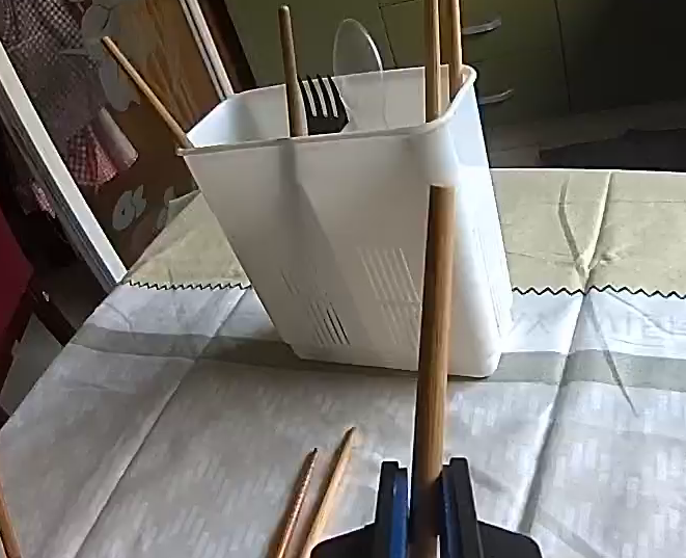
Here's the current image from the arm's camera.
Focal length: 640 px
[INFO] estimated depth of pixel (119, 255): 105.7 centimeters.
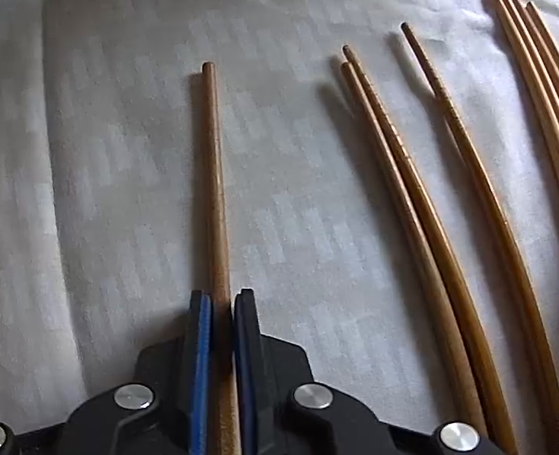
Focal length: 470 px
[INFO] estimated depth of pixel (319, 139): 14.4 centimeters.
